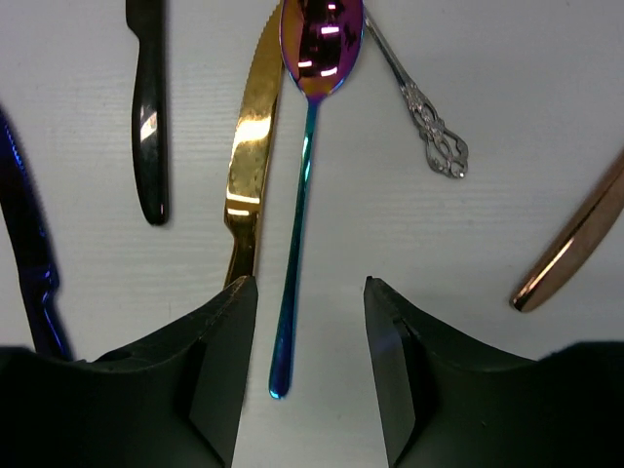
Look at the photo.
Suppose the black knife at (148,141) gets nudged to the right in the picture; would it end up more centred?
yes
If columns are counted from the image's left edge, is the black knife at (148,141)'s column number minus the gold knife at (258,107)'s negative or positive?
negative
